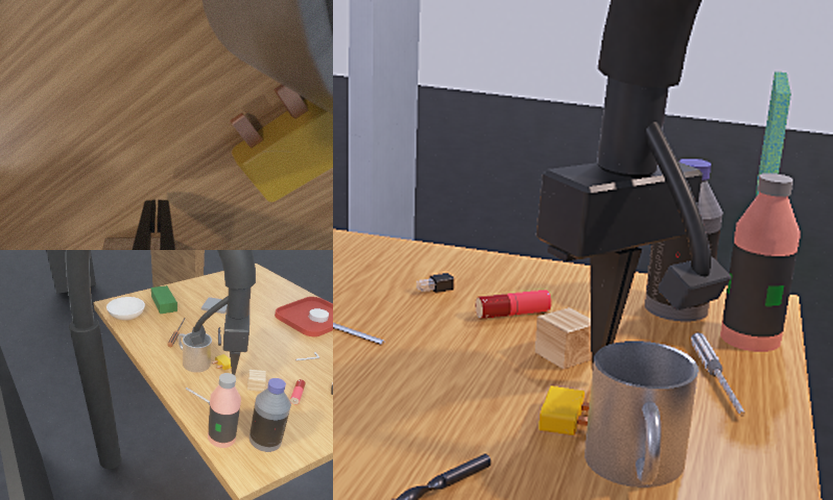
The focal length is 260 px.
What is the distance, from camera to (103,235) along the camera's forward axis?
0.482ft

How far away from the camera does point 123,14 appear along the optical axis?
0.330ft

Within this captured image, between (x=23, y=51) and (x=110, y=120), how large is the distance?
0.148 ft

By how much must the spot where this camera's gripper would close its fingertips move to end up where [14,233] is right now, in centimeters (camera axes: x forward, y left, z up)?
(2.3, 8.2, -2.4)

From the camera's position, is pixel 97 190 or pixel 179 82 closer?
pixel 179 82

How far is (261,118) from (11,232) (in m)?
0.149

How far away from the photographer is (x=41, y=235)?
0.146 m

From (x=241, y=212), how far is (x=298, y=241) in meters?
0.043

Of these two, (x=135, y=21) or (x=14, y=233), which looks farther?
(x=14, y=233)

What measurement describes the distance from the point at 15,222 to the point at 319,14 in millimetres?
166

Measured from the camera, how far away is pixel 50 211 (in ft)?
0.457

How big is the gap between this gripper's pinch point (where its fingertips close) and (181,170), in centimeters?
2.1

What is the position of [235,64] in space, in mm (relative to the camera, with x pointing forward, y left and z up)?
(109, -30, 26)

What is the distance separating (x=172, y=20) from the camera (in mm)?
102

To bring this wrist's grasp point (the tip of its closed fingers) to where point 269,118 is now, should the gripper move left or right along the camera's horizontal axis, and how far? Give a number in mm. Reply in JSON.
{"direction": "right", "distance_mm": 53}

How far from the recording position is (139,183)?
13.3 cm

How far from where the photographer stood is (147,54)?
0.350 ft

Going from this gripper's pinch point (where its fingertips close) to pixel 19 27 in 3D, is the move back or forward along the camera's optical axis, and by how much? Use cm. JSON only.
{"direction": "back", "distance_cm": 2.0}

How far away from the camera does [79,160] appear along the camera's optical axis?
12.7 centimetres

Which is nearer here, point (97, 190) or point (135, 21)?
point (135, 21)

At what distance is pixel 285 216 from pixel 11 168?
0.487 ft

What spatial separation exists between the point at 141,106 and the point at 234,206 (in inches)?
2.99

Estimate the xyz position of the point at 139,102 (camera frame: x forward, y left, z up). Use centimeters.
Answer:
(11.5, 1.2, 1.0)

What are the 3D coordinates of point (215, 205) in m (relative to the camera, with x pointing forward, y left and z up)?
(0.140, -0.027, -0.044)

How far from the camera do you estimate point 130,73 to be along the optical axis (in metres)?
0.110
